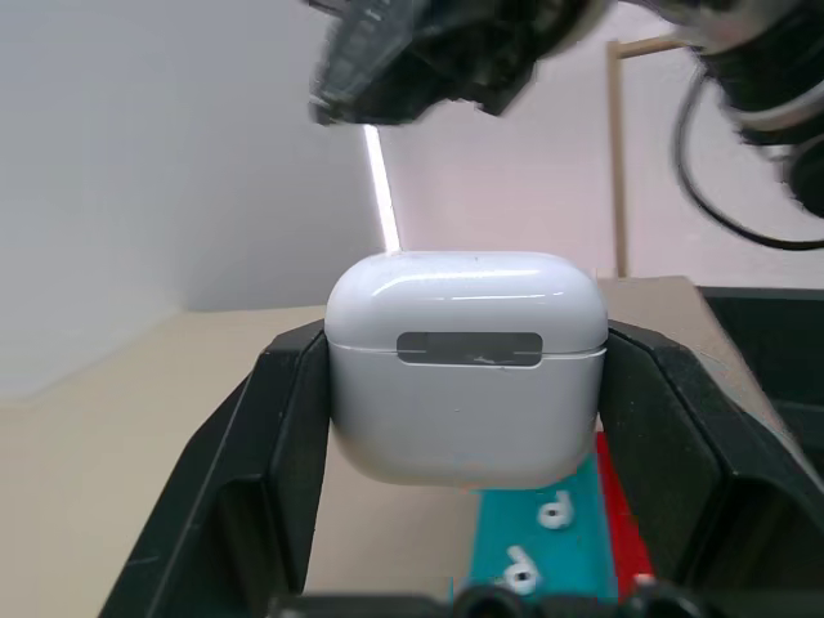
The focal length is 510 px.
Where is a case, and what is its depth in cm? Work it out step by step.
Location: (466, 361)
Edge pixels: (331, 370), (600, 370)
Span in pixels = 600 - 331 = 269 px
Physical span ≈ 4.6 cm
Depth = focal length · physical span / span in pixels = 510 · 4.6 / 269 = 8.7 cm
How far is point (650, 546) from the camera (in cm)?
7.2
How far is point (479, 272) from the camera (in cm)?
8.3
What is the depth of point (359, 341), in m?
0.086
